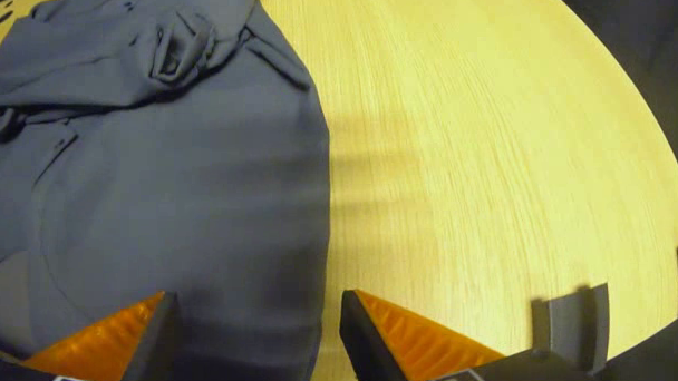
Q1. Tell me the distance from the viewpoint to point <115, 277>.
A1. 0.191 m

Q2. Point <220, 292> is how far from the camera?
A2. 0.194 m

Q3. From the camera's viewpoint, is point <352, 38> closer in than point <433, 374>? (yes/no)
A3. No

Q4. How far is point <220, 292> from point <352, 38>?
A4. 0.277 m

Q5. Is the camera closer to point <257, 70> than to point <287, 250>? (yes/no)
A5. No

Q6. Let me know the depth of point <385, 294>.
A6. 0.207 m

